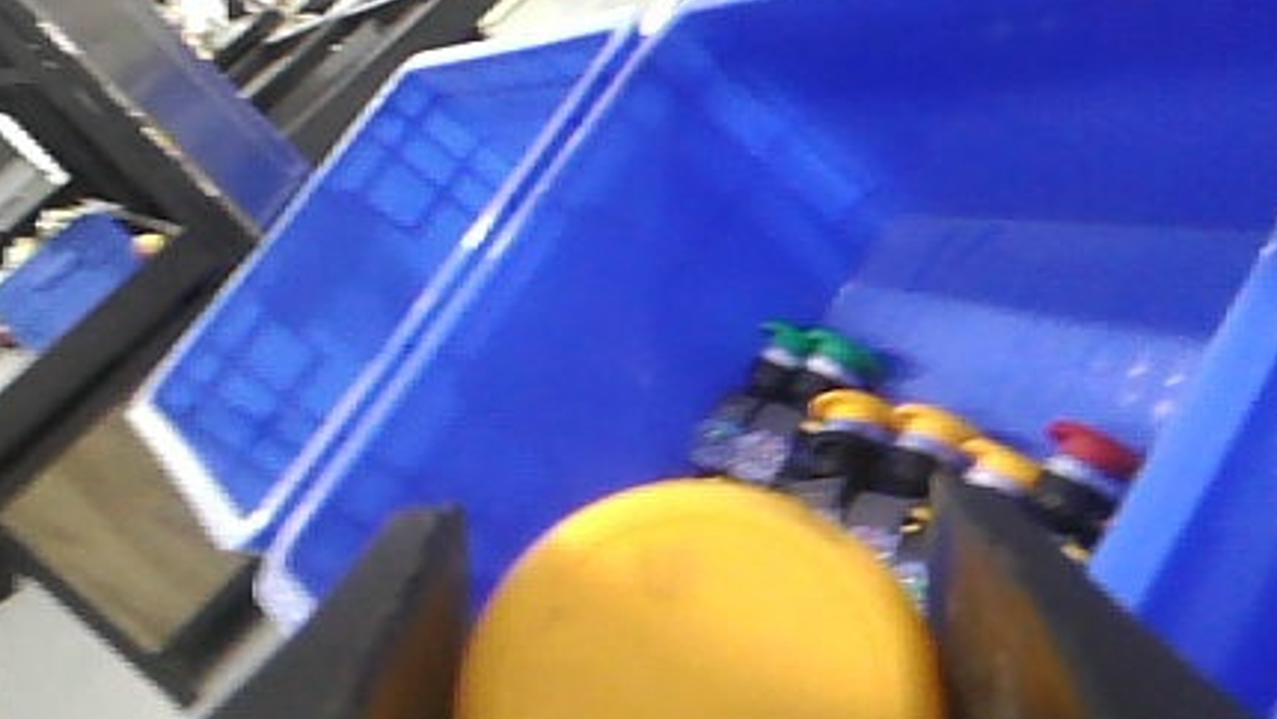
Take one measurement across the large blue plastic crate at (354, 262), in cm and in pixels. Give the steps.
Real span ≈ 31.2 cm
Edges: (183, 486), (517, 46)
Span in the image = √((517 - 183)² + (486 - 46)²) = 552 px
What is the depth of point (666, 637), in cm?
10.6
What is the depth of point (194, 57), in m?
1.039
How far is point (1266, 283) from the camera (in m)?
0.287
